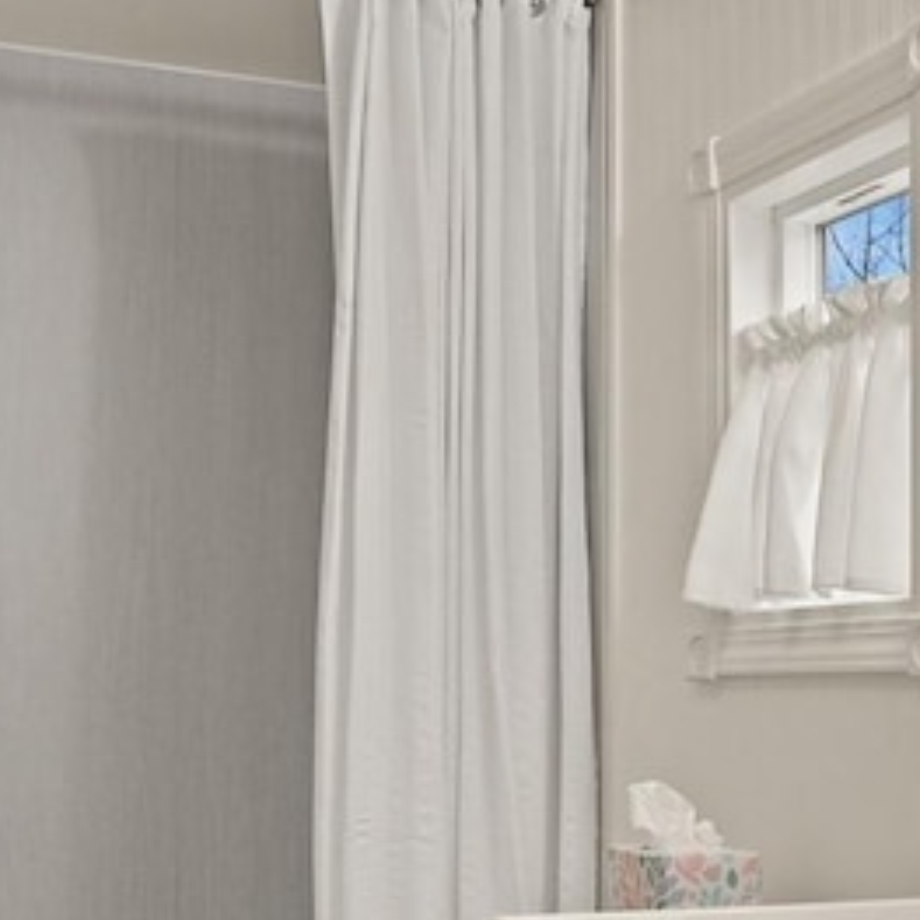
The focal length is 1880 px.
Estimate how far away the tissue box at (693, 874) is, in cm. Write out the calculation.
Edges: (608, 877), (759, 877)
True size ≈ 17.1 cm
Size in the image = 759 - 608 = 151 px
Distance = focal length × true size / size in the image = 1880 × 17.1 / 151 = 212.9 cm
